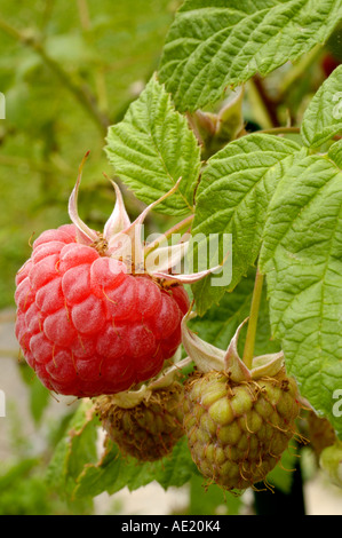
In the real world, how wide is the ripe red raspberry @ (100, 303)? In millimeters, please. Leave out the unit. 21
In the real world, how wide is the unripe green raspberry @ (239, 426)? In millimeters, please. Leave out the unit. 15
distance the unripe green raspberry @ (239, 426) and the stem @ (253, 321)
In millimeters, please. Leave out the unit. 13
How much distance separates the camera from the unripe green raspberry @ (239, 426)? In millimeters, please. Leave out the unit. 112
